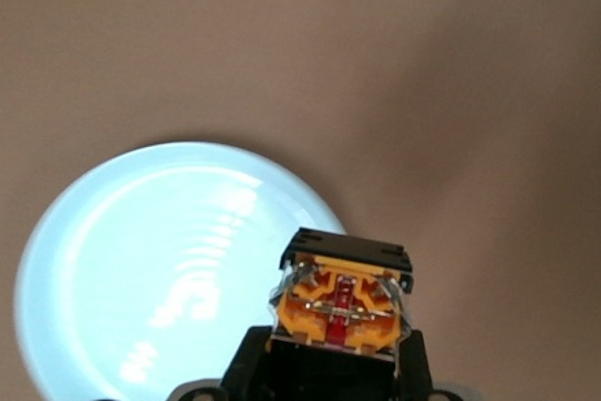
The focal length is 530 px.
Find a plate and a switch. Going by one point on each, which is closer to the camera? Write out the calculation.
Plate: pixel (142, 279), depth ≈ 29.8 cm
Switch: pixel (339, 301), depth ≈ 14.2 cm
Comparison: 14.2 < 29.8
Closer to the camera: switch
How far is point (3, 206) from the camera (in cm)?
29.7
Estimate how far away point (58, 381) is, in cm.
29.1
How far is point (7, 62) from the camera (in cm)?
29.1
